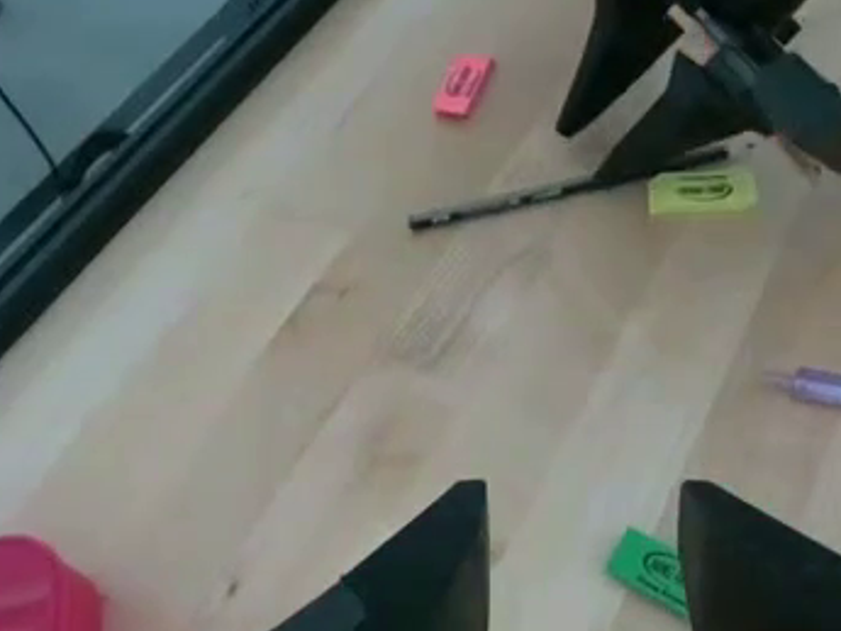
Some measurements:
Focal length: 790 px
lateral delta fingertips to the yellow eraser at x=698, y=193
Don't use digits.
right: eight centimetres

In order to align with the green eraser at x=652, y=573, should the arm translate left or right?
right

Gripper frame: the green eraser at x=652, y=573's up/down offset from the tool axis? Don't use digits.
down: ten centimetres

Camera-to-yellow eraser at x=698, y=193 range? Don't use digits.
thirty-seven centimetres

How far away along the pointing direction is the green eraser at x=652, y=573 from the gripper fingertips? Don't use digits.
fourteen centimetres

